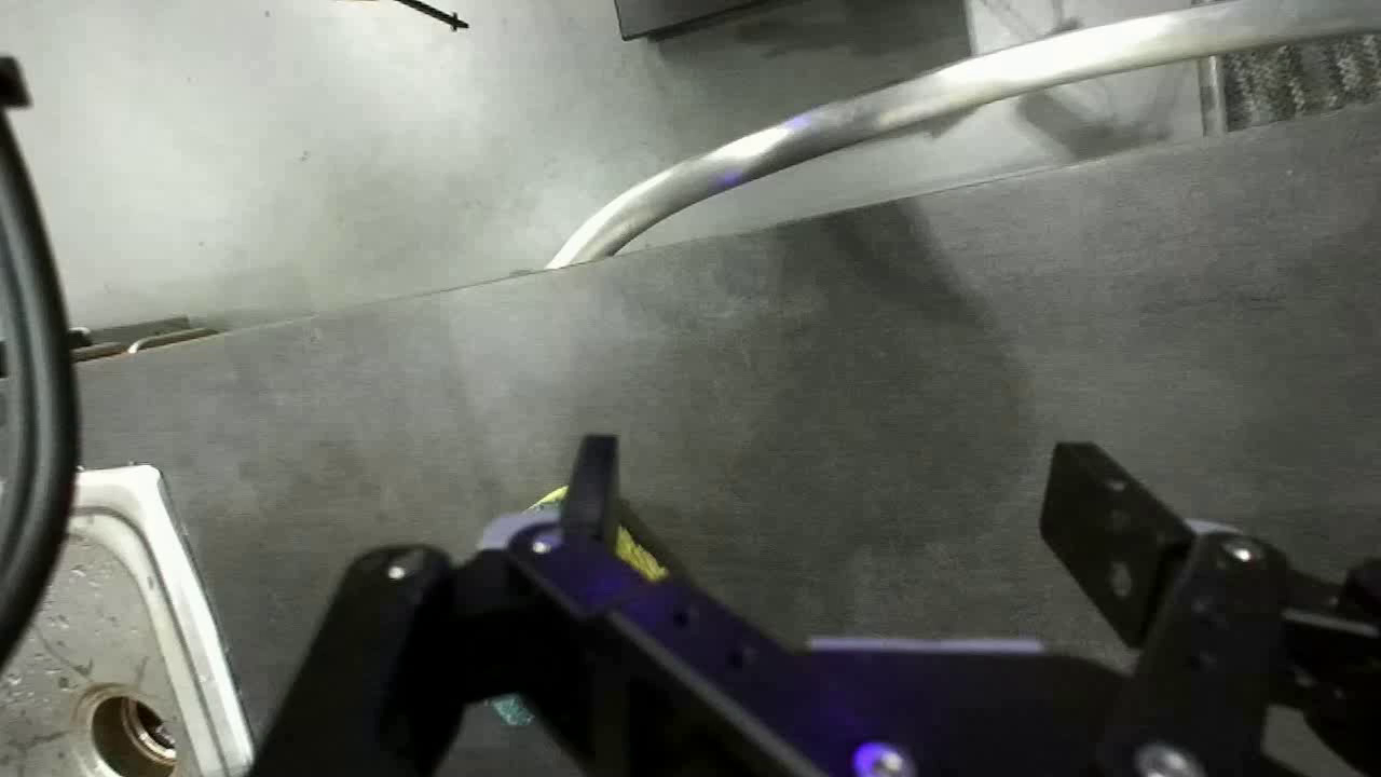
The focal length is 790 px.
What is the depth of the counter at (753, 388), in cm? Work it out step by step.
Real size ≈ 18.9 cm
Endpoints: (724, 237), (801, 635)
Size in the image = √((801 - 724)² + (635 - 237)²) = 405 px
Depth = focal length × real size / size in the image = 790 × 18.9 / 405 = 36.9 cm
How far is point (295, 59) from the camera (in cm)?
109.1
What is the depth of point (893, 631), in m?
0.366
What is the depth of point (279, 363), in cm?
40.7
